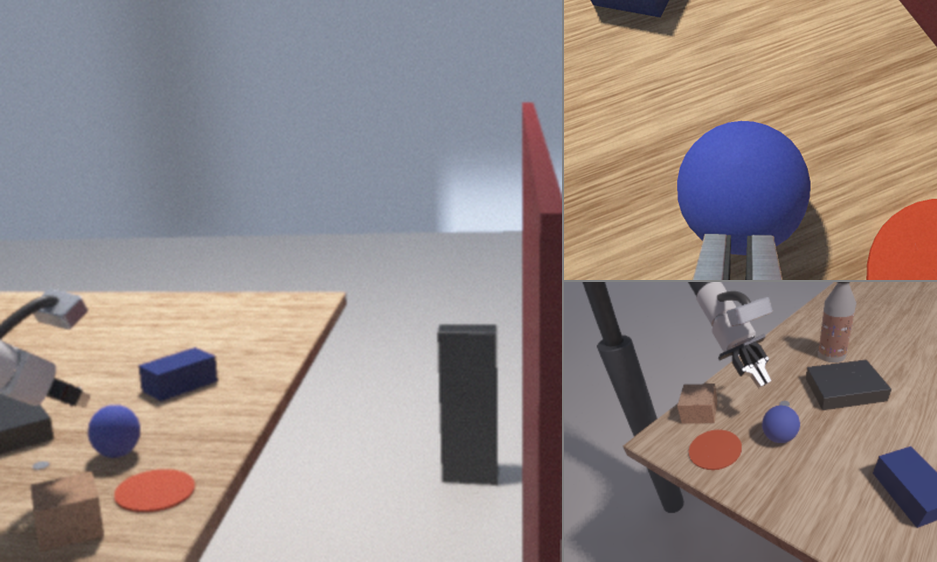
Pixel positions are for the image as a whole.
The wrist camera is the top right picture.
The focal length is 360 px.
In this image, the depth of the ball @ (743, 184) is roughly 147 mm.
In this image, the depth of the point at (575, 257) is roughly 202 mm.
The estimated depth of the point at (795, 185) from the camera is 157 mm.
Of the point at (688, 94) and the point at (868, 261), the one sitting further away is the point at (688, 94).
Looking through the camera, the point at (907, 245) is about 191 mm away.
